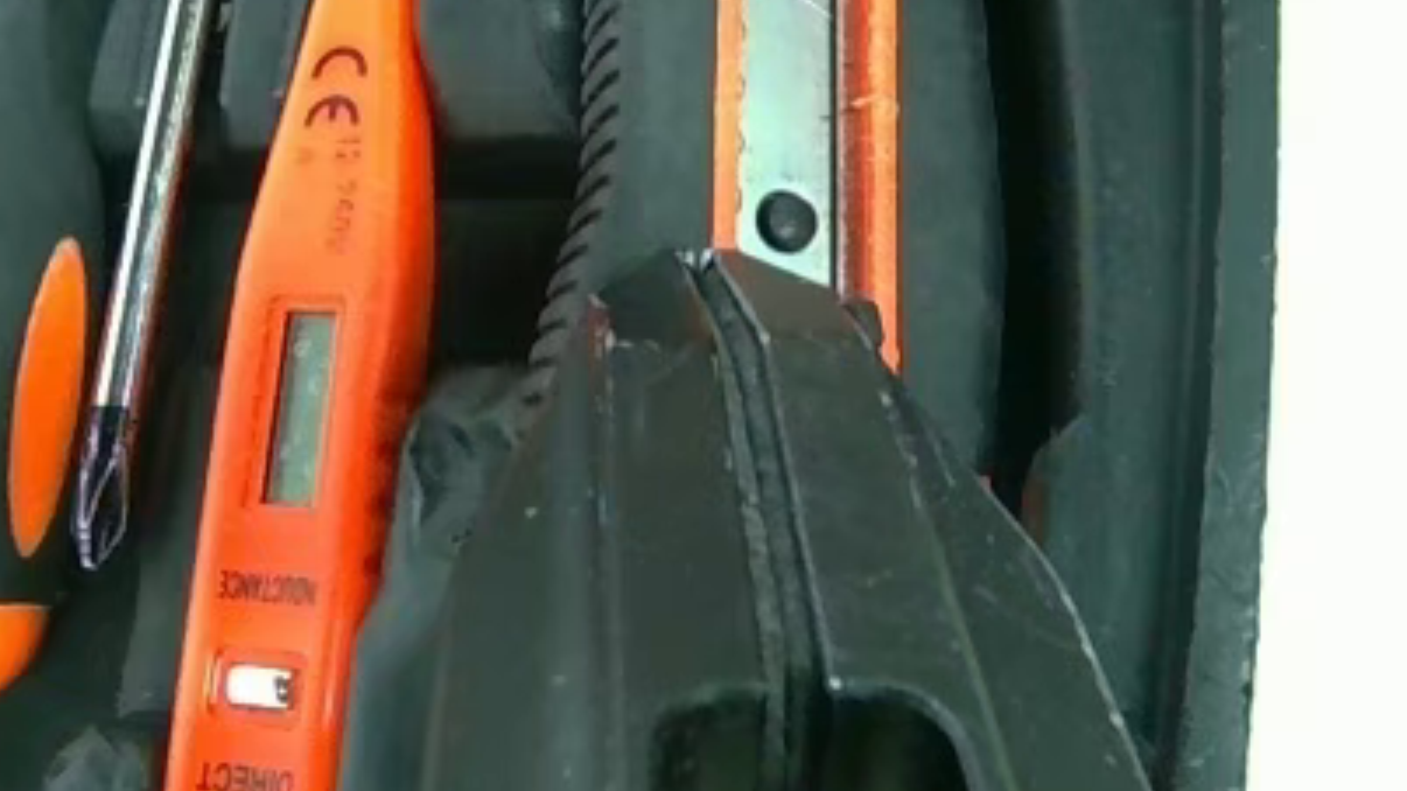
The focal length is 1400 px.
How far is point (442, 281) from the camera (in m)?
0.13
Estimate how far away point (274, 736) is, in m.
0.11
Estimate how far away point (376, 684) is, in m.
0.11
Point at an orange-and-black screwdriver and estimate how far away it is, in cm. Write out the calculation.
Position in the image: (334, 271)
Edge pixels: (232, 302), (429, 332)
Size in pixels = √((429 − 232)² + (332 − 302)²) = 199 px
True size ≈ 1.8 cm
Distance = focal length × true size ÷ size in pixels = 1400 × 1.8 ÷ 199 = 12.7 cm
